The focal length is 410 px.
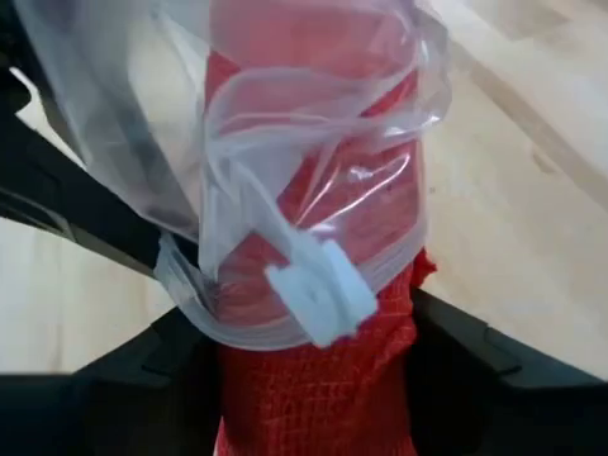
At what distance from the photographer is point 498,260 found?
0.195m

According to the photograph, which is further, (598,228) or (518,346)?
(598,228)

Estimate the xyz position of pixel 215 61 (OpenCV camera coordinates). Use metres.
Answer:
(-0.018, -0.034, 0.082)

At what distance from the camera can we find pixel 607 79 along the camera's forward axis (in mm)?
252

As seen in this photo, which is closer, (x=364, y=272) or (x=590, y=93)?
(x=364, y=272)

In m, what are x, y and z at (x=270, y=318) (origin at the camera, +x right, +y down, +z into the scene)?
(-0.006, 0.016, 0.072)

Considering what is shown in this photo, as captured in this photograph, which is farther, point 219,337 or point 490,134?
point 490,134

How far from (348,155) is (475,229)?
0.150m

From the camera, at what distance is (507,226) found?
20.4cm

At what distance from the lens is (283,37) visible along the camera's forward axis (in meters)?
0.082

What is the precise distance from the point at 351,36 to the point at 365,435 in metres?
0.077

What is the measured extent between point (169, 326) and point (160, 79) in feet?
0.178

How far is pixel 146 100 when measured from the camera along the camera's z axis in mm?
87

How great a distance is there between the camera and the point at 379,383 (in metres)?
0.076

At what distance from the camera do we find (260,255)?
7.3 centimetres

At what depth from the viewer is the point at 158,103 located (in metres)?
0.088

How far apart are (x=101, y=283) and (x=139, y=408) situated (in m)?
0.184

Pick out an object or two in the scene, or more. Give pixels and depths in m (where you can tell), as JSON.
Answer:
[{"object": "small clear plastic bag", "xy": [246, 152]}, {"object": "red rolled bandage", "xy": [310, 394], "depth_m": 0.073}]
